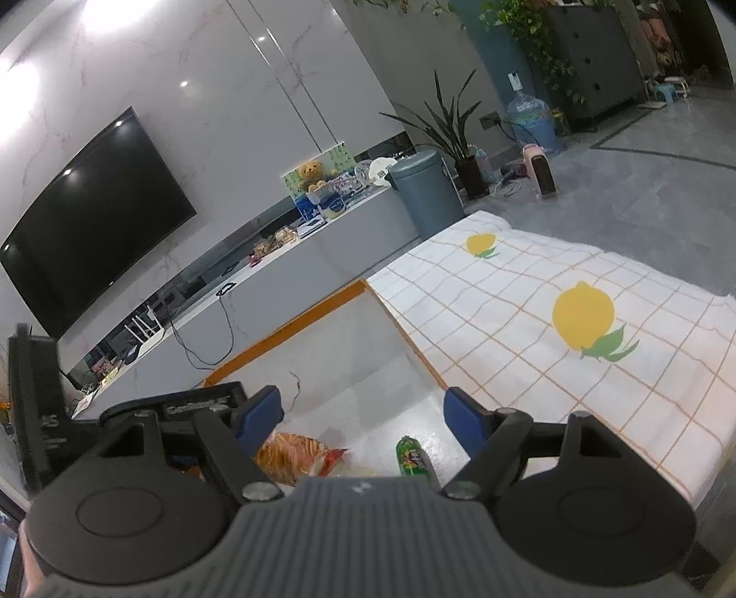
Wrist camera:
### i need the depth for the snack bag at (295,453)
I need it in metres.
0.286 metres

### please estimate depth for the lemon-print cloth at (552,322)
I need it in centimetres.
32.0 centimetres

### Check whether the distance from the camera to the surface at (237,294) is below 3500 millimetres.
yes

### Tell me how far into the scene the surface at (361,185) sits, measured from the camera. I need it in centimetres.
165.1 centimetres

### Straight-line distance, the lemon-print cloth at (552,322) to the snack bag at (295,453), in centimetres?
28.4 centimetres

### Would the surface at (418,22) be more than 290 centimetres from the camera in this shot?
no

